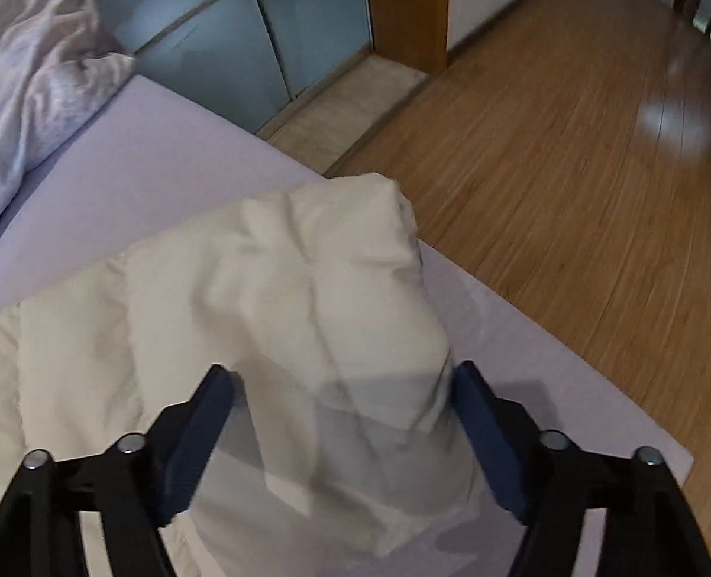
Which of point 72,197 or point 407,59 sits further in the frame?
point 407,59

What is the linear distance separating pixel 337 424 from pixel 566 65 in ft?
5.33

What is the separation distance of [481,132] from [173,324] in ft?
3.75

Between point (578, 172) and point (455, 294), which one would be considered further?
point (578, 172)

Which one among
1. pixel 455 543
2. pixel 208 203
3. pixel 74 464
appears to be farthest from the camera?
pixel 208 203

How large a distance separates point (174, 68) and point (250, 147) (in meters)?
0.82

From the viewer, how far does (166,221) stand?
19.5cm

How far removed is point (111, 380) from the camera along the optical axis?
13.9cm

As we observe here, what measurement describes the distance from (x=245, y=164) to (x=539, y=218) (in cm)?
94.4

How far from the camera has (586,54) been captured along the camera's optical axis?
1.11 metres

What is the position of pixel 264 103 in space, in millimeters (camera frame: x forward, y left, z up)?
(1031, 287, 590)

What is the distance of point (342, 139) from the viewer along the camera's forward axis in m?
1.08

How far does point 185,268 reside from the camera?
0.506 ft

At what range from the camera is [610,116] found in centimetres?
100.4

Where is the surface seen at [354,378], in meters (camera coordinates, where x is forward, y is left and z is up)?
(0.122, 0.000, -0.031)

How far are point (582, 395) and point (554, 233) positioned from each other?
91.4cm

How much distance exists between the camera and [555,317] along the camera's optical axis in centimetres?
83.8

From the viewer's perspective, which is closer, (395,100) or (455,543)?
(455,543)

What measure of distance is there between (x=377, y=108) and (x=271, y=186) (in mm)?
1072

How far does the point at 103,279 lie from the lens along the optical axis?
0.17 meters

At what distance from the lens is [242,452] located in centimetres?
12.1

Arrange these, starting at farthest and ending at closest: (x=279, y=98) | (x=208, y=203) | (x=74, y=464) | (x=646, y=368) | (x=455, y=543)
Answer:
(x=279, y=98) → (x=646, y=368) → (x=208, y=203) → (x=455, y=543) → (x=74, y=464)

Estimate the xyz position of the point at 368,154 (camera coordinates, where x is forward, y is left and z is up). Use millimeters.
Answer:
(1074, -43, 414)
